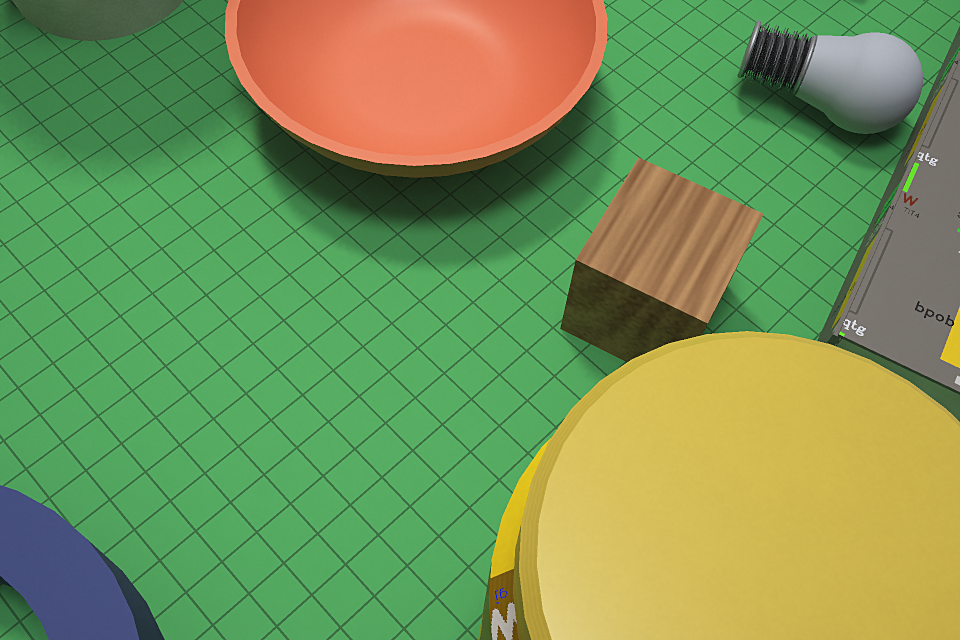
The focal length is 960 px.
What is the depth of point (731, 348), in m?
0.129
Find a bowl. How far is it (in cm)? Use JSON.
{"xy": [416, 75], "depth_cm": 27.6}
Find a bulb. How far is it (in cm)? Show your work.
Position in the image: (840, 74)
Edge pixels: (748, 42), (918, 99)
Apparent size = sqrt((918 - 748)^2 + (99 - 42)^2) = 179 px
Real size: about 4.8 cm
Depth = focal length * real size / apparent size = 960 * 4.8 / 179 = 25.7 cm
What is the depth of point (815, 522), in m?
0.118
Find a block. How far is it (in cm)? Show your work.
Position in the image: (656, 263)
Edge pixels: (611, 354), (696, 184)
Apparent size = sqrt((696 - 611)^2 + (354 - 184)^2) = 190 px
Real size: about 4.5 cm
Depth = focal length * real size / apparent size = 960 * 4.5 / 190 = 22.7 cm
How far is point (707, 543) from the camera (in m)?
0.116
